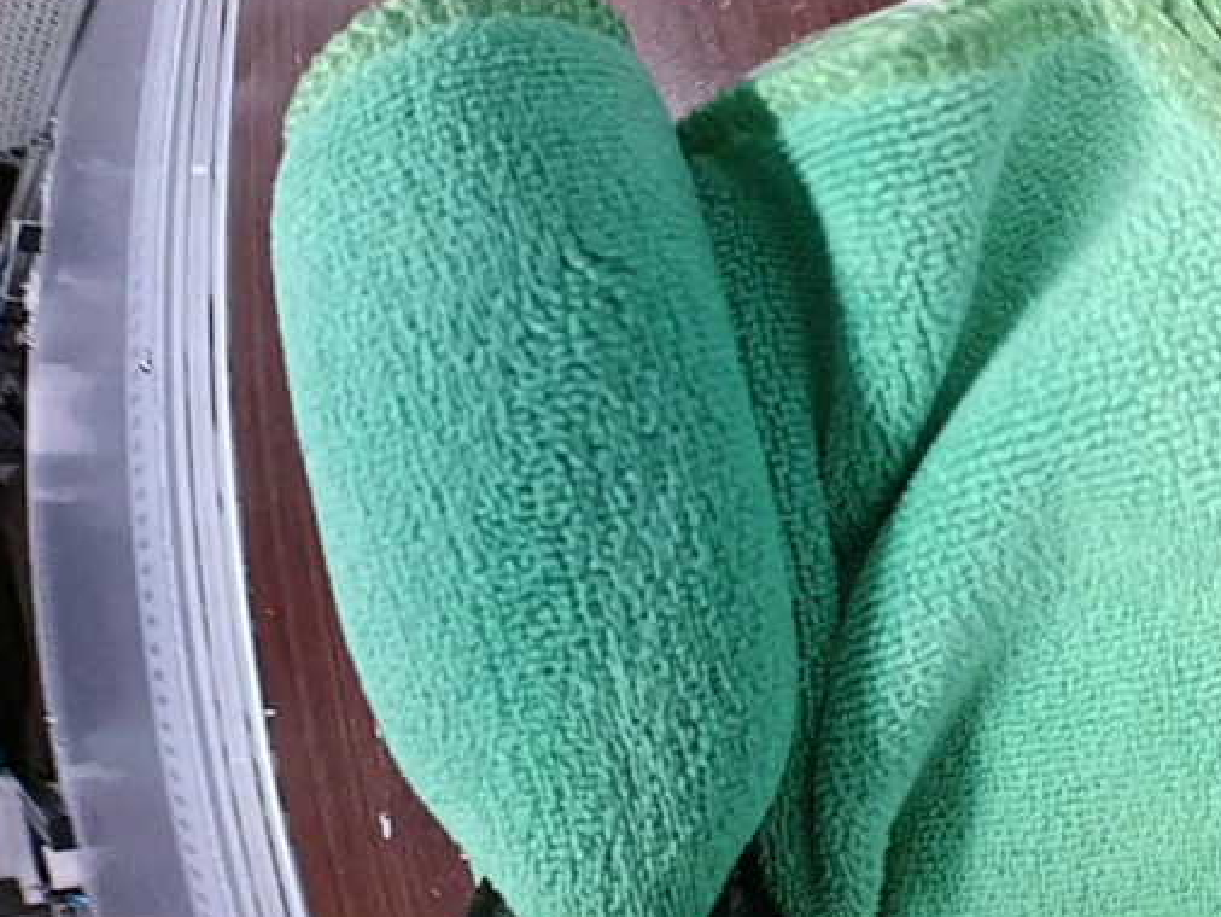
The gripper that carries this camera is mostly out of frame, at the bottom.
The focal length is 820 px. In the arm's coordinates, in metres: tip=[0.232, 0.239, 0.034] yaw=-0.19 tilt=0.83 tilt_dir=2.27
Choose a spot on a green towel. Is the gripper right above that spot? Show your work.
Green towel: at (843, 471)
Where the gripper would land: (747, 814)
Offset right in the image ≈ 0.025 m
Offset up in the image ≈ 0.051 m
Image right, in the arm's axes = (cos(yaw), sin(yaw)) = (cos(-0.19), sin(-0.19)) = (0.982, -0.189)
Image up, in the arm's axes = (-sin(yaw), cos(yaw)) = (0.189, 0.982)
Move = offset right · image right + offset up · image up = 0.025 · (0.982, -0.189) + 0.051 · (0.189, 0.982) = (0.034, 0.045) m
New position = tip + move = (0.232, 0.239) + (0.034, 0.045) = (0.266, 0.284) m
Length of the move = √(0.034² + 0.045²) = 0.056 m
Lined up (within 0.02 m)? 0.056 ≥ 0.02, so no
